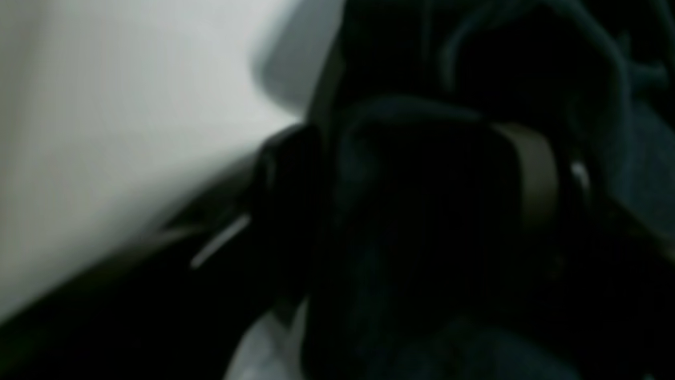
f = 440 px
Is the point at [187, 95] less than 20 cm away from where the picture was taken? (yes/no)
yes
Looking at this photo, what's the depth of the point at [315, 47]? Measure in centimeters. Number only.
11.9
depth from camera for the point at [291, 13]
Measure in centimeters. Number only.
12.0
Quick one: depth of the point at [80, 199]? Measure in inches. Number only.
4.1
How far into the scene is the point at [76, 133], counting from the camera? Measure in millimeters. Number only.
104
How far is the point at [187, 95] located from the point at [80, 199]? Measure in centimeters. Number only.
3.2
